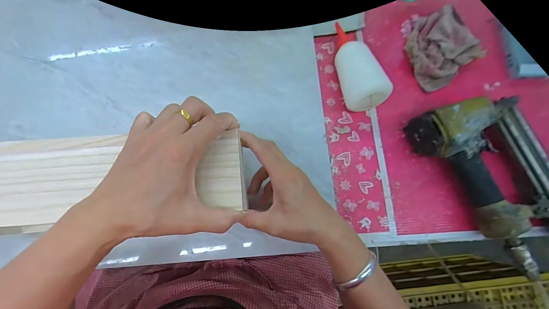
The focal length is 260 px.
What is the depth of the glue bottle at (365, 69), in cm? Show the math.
Edge pixels: (335, 23), (385, 100)
True size ≈ 14.2 cm
Size in the image = √((385 − 335)² + (100 − 23)²) = 92 px
Depth = focal length × true size / size in the image = 260 × 14.2 / 92 = 40.1 cm
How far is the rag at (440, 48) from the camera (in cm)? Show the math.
Edge pixels: (419, 86), (479, 39)
True size ≈ 12.3 cm
Size in the image = √((479 − 419)² + (86 − 39)²) = 76 px
Depth = focal length × true size / size in the image = 260 × 12.3 / 76 = 42.1 cm
